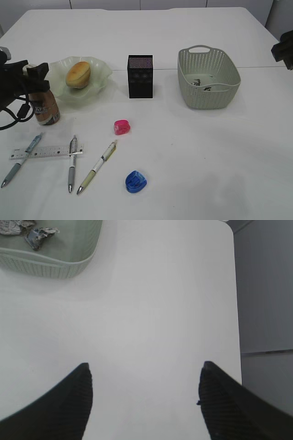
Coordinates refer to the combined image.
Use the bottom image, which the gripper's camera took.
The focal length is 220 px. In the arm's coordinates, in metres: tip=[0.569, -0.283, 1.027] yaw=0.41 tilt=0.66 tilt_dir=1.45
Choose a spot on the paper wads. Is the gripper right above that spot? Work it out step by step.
Paper wads: pixel (38, 234)
Going straight down, the gripper lands at: (83, 357)
Offset right in the picture ≈ -0.071 m
Offset up in the picture ≈ 0.178 m
Picture right, in the arm's axes = (cos(yaw), sin(yaw)) = (cos(0.41), sin(0.41)) = (0.917, 0.399)
Picture up, in the arm's axes = (-sin(yaw), cos(yaw)) = (-0.399, 0.917)
Move = offset right × picture right + offset up × picture up = -0.071 × (0.917, 0.399) + 0.178 × (-0.399, 0.917) = (-0.136, 0.135) m
Goal = tip + move = (0.569, -0.283) + (-0.136, 0.135) = (0.433, -0.148) m
Distance to move = √((-0.136)² + 0.135²) = 0.192 m
Lined up (within 0.02 m)? 0.192 ≥ 0.02, so no
